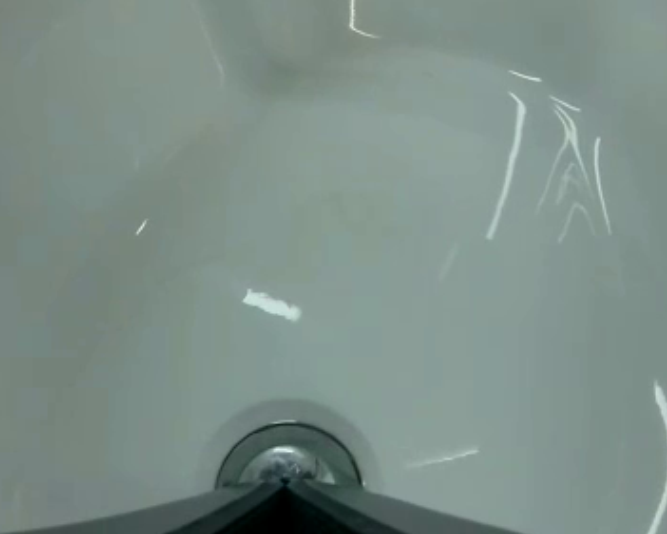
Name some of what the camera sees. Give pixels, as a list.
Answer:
- white bathtub [445,219]
- round chrome drain stopper [285,458]

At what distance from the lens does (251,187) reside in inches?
12.39

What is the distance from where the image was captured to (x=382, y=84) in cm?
41.3

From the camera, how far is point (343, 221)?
305mm

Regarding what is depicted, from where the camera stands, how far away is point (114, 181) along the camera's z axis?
0.296m

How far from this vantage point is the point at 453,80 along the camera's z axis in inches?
16.66

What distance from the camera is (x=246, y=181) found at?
316 millimetres

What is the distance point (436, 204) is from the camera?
1.061 ft

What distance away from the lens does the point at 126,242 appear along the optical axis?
10.75 inches
